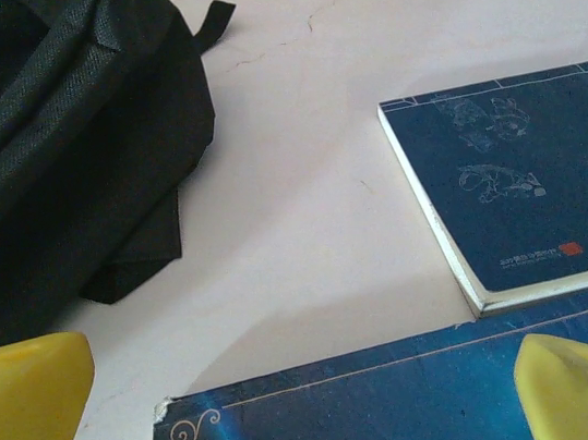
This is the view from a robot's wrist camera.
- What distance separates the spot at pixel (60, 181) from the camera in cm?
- 15.8 cm
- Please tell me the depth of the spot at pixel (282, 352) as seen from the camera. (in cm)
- 16.6 cm
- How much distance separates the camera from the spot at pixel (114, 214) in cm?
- 17.9 cm
